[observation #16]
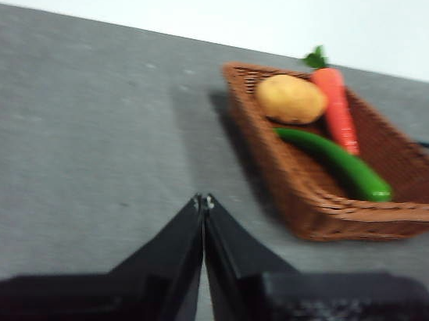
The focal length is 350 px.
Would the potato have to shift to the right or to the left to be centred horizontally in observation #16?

Left.

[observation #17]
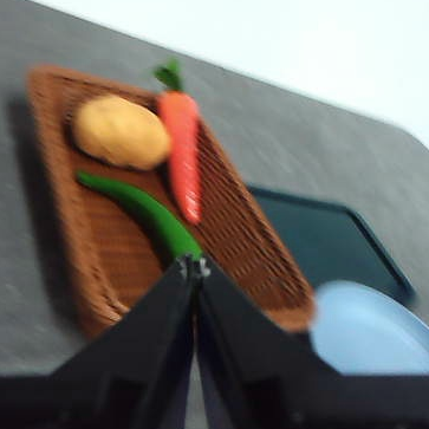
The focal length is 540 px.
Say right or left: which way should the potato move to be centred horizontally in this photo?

Right.

